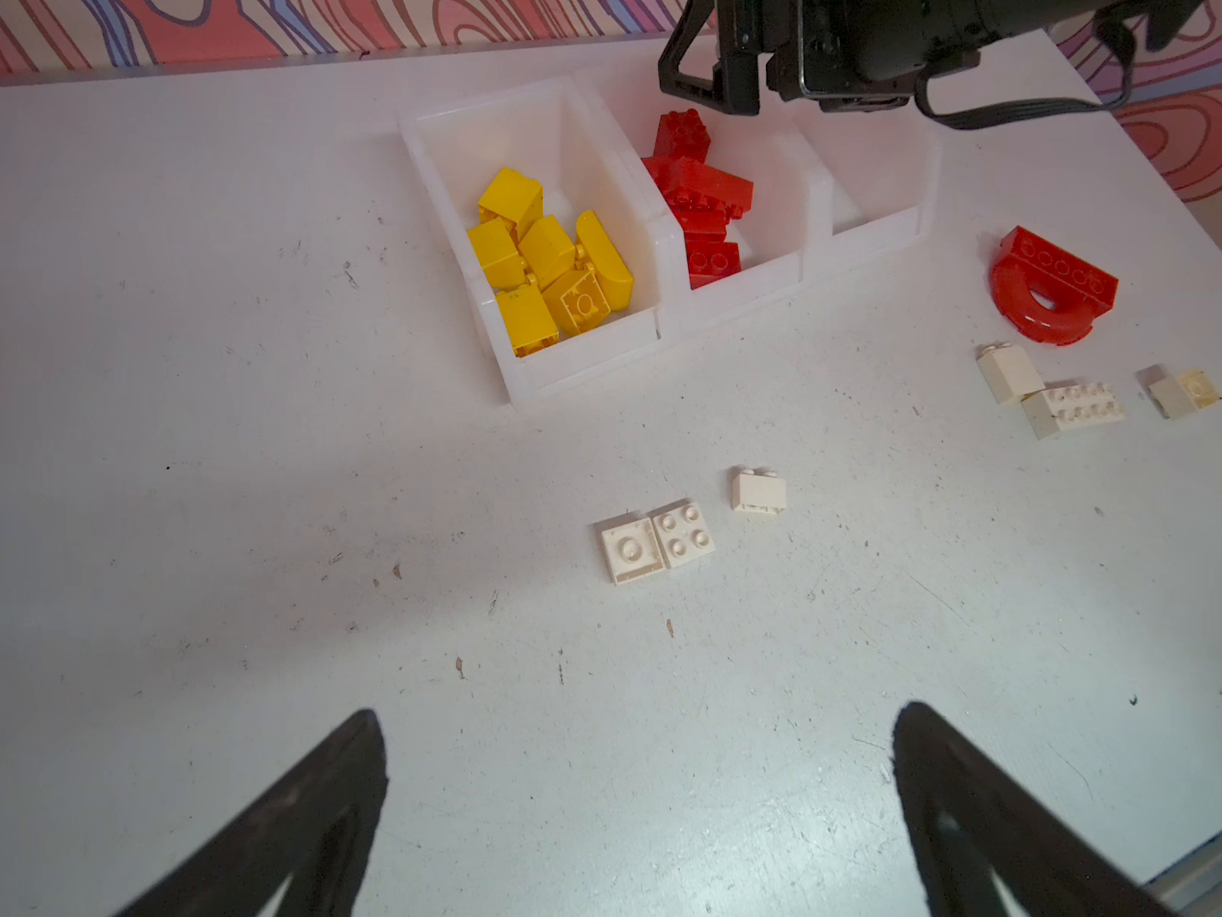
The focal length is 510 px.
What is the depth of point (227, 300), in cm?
34.5
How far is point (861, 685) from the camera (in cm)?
31.8
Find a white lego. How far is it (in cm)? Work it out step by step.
Position in the image: (1064, 409)
Edge pixels: (1028, 417), (1114, 397)
Size in pixels = √((1114 - 1028)² + (417 - 397)²) = 88 px
True size ≈ 7.0 cm
Distance from the camera = focal length · true size / size in pixels = 510 · 7.0 / 88 = 40.6 cm
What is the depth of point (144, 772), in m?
0.253
